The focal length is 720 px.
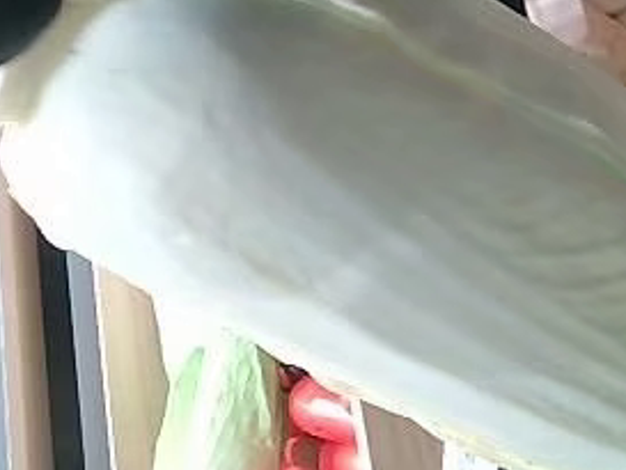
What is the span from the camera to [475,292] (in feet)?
0.35

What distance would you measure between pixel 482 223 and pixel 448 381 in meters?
0.03

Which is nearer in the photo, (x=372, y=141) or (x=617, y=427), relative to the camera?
(x=372, y=141)

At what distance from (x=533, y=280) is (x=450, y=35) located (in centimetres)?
3.8

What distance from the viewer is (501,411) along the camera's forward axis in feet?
0.38

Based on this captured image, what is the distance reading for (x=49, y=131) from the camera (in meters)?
0.10

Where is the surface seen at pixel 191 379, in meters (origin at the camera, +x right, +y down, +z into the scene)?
(-0.101, 0.121, 0.610)

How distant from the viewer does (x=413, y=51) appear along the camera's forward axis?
3.89 inches

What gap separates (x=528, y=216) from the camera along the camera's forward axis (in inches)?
4.18

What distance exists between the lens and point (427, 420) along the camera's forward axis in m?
0.13

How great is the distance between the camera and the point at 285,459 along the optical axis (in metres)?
0.54

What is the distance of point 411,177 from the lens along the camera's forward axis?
0.10 metres

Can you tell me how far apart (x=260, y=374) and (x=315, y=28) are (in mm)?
476

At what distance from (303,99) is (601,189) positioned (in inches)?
1.97

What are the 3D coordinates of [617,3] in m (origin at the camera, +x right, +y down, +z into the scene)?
(0.204, -0.155, 0.480)

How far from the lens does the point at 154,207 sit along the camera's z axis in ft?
0.32

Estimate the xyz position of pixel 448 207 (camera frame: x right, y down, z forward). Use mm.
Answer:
(19, -4, 102)

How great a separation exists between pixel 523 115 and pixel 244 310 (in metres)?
0.05

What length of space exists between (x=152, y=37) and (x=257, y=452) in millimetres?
480
